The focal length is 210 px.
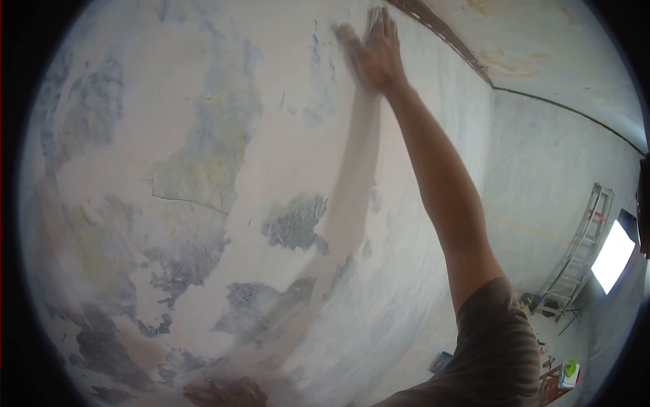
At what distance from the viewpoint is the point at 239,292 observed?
219mm

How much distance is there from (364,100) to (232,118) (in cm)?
19.3

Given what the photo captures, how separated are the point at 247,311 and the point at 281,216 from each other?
0.461 ft

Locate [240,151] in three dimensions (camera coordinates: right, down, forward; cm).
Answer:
(-9.2, -5.1, 17.9)

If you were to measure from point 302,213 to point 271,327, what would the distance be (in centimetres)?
19.2

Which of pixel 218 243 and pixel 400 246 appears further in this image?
pixel 400 246

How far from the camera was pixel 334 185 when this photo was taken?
287mm

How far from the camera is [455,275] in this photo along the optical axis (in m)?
0.24

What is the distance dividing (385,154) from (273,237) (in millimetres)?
238

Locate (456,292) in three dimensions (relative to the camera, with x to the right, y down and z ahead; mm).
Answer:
(161, 117, 229)

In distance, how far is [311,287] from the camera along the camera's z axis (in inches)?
12.33

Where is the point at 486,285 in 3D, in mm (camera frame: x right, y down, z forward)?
(181, 98, 190)

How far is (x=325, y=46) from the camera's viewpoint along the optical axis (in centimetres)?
20.2

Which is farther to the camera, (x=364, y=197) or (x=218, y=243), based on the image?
(x=364, y=197)

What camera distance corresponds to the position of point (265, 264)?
0.24m

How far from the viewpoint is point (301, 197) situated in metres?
0.25

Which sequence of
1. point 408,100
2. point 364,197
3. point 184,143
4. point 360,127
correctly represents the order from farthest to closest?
1. point 364,197
2. point 360,127
3. point 408,100
4. point 184,143

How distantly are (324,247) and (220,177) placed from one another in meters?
0.18

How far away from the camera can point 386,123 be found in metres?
0.33

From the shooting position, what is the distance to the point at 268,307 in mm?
261

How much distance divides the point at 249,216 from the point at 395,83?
254 millimetres

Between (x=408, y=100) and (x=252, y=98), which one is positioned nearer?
(x=252, y=98)

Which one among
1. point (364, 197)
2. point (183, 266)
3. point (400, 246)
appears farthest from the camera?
point (400, 246)
